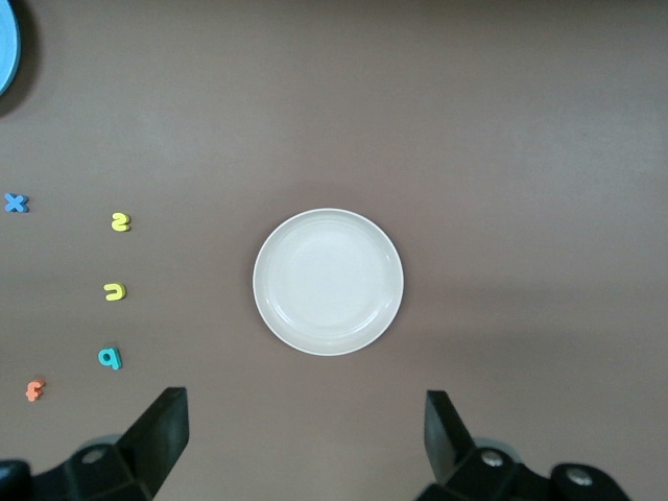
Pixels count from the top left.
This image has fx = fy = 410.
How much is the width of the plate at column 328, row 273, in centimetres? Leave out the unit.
20
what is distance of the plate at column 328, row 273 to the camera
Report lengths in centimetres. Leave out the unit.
55
